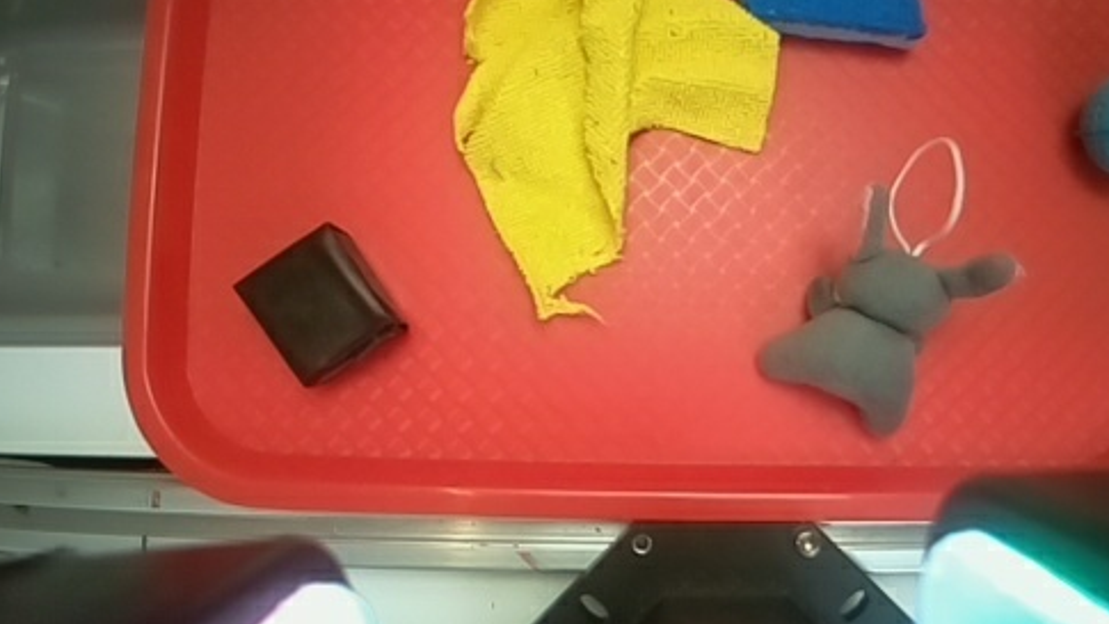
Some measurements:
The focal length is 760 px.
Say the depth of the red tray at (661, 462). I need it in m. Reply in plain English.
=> Seen from the camera, the red tray at (661, 462) lies at a depth of 0.286 m.
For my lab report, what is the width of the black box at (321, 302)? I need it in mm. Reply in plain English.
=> For the black box at (321, 302), the width is 42 mm.
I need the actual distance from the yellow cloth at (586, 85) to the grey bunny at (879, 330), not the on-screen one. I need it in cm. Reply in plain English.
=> The real-world distance between the yellow cloth at (586, 85) and the grey bunny at (879, 330) is approximately 13.8 cm.
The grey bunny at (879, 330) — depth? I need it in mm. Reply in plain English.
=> The range from the camera to the grey bunny at (879, 330) is 263 mm.
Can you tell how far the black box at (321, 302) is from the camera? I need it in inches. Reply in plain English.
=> The range from the camera to the black box at (321, 302) is 10.5 in.
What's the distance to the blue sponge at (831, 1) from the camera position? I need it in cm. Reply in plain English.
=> From the viewpoint of this photo, the blue sponge at (831, 1) is 27.6 cm away.
